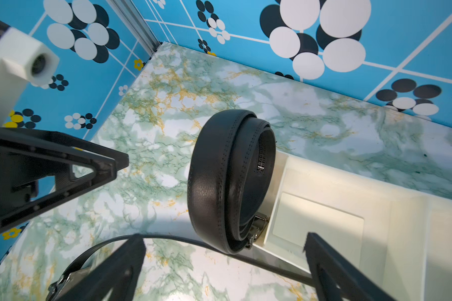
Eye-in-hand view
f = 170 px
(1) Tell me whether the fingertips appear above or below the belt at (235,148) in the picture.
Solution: Below.
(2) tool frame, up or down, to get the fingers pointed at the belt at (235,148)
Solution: Up.
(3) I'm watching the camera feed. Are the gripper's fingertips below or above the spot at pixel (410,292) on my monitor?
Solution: Above.
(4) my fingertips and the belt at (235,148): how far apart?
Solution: 6.9 centimetres.
